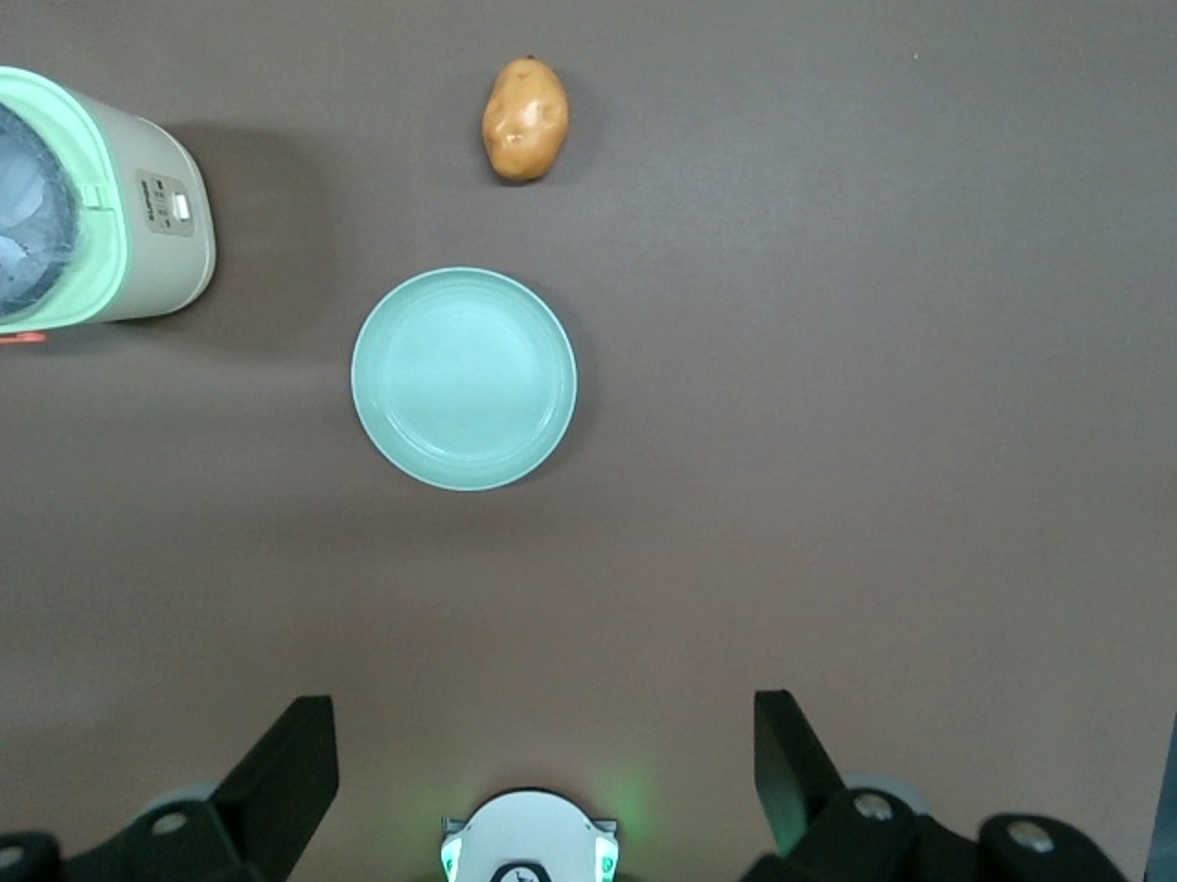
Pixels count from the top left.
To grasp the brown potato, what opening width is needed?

The estimated width of the brown potato is 66mm.

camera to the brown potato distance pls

The camera depth at the brown potato is 549mm.

